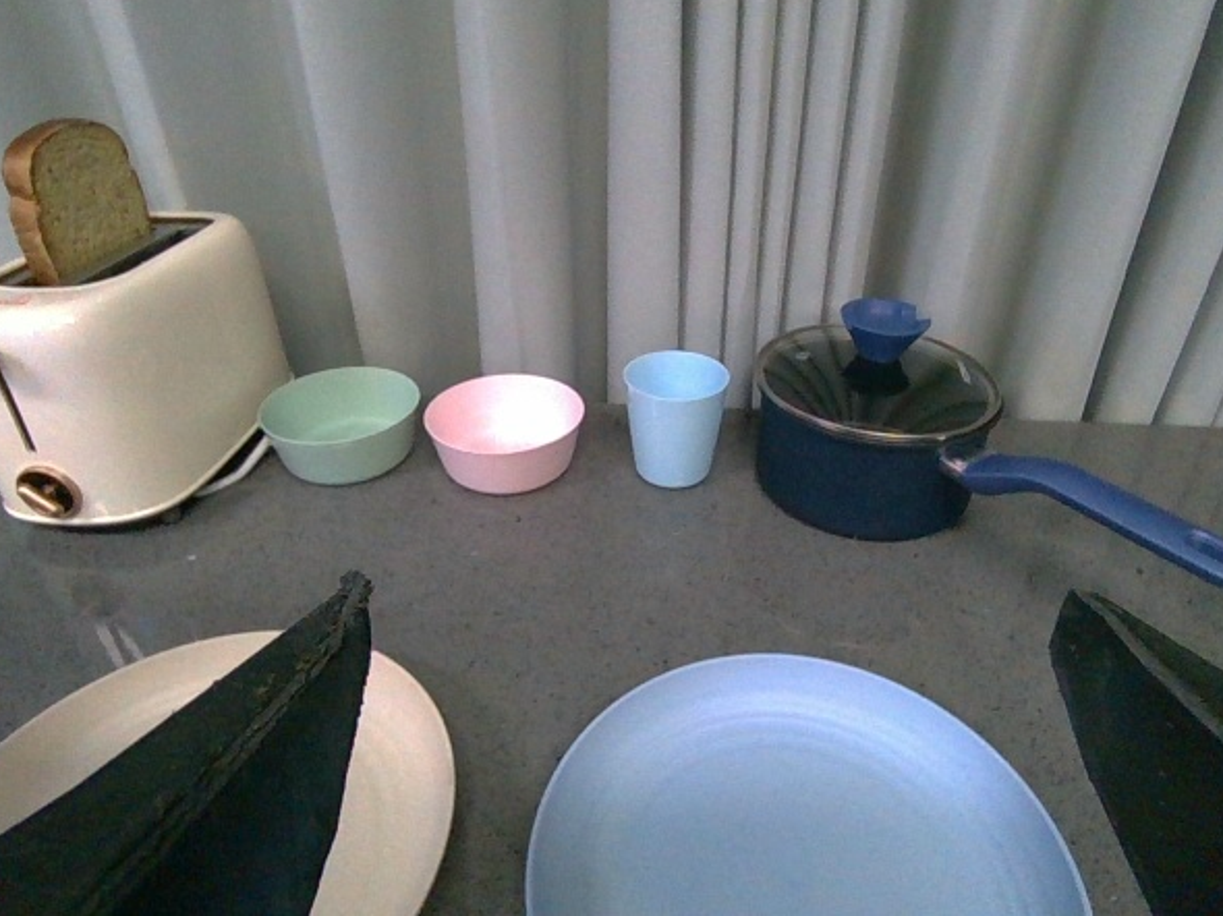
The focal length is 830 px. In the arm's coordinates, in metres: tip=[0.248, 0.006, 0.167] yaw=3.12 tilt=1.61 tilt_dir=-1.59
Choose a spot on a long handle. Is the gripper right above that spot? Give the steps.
Long handle: pixel (1186, 544)
Spot straight below the gripper: below the image
Offset right in the image ≈ 0.261 m
Offset up in the image ≈ 0.261 m
Image right, in the arm's axes = (cos(yaw), sin(yaw)) = (cos(3.12), sin(3.12)) = (-1.000, 0.022)
Image up, in the arm's axes = (-sin(yaw), cos(yaw)) = (-0.022, -1.000)
Move = offset right × image right + offset up × image up = 0.261 × (-1.000, 0.022) + 0.261 × (-0.022, -1.000) = (-0.267, -0.255) m
New position = tip + move = (0.248, 0.006) + (-0.267, -0.255) = (-0.019, -0.249) m
Length of the move = √((-0.267)² + (-0.255)²) = 0.369 m
Lined up (within 0.02 m)? 0.369 ≥ 0.02, so no
